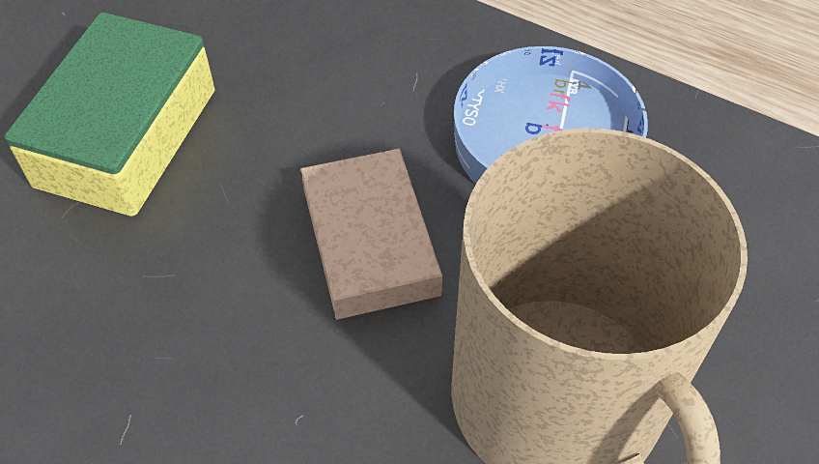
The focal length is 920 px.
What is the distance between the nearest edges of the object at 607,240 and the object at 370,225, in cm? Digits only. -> 2
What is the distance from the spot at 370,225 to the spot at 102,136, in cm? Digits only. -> 13
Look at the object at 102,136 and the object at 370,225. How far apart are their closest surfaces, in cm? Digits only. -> 7
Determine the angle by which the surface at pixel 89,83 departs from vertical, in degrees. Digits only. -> 90
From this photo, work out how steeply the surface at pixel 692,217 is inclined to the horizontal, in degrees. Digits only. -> 90
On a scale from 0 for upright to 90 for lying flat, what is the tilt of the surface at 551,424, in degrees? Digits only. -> 0
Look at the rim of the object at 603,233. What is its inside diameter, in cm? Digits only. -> 8
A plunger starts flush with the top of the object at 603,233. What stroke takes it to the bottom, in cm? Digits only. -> 11
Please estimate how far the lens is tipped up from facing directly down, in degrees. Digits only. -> 35
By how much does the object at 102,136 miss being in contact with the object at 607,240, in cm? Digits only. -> 17
